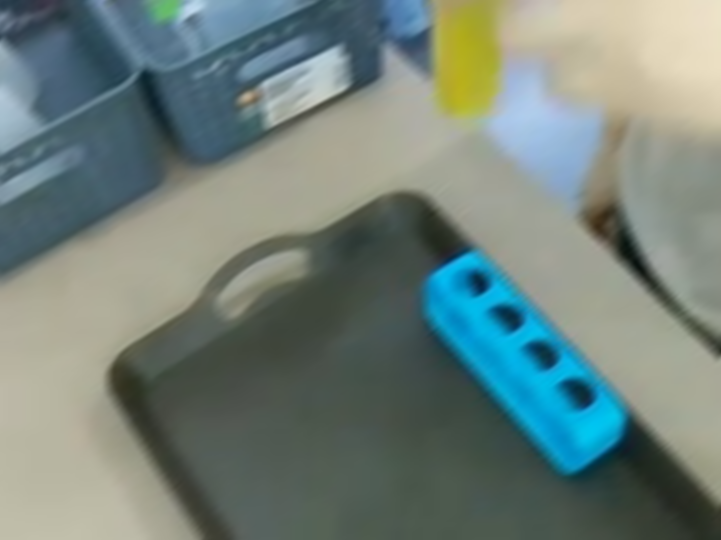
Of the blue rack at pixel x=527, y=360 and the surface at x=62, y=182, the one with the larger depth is the surface at x=62, y=182.
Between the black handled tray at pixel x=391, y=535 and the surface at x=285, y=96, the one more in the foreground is the black handled tray at pixel x=391, y=535.
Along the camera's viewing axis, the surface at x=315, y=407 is 73 cm out.
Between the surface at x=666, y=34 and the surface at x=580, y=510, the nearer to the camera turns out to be the surface at x=666, y=34.
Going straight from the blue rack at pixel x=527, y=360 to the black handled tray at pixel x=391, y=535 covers 15 cm.
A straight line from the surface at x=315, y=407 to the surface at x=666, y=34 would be 47 cm long.
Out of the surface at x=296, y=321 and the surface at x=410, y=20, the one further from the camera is the surface at x=410, y=20.
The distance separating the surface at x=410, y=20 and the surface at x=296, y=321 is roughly 145 cm.
